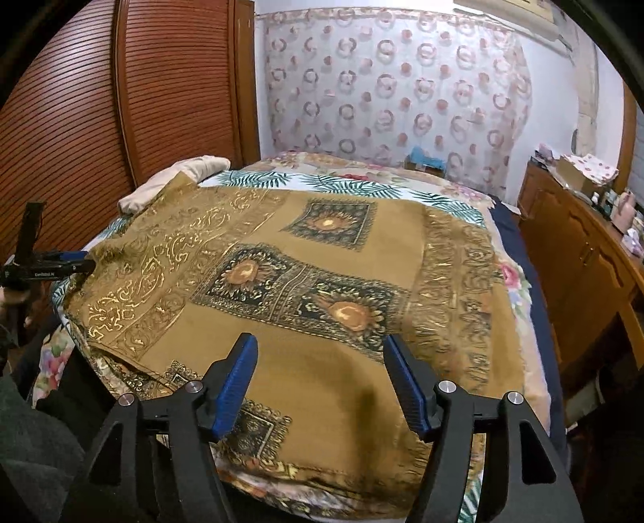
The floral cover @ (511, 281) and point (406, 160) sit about 57.9 in from each other.
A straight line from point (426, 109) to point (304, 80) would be 40.3 in long.
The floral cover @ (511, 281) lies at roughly 23.9 in from the camera.
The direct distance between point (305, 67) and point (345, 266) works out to 86.1 in.
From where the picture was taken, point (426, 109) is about 57.9 in away.
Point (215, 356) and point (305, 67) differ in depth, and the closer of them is point (215, 356).
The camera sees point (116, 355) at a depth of 6.0 in.
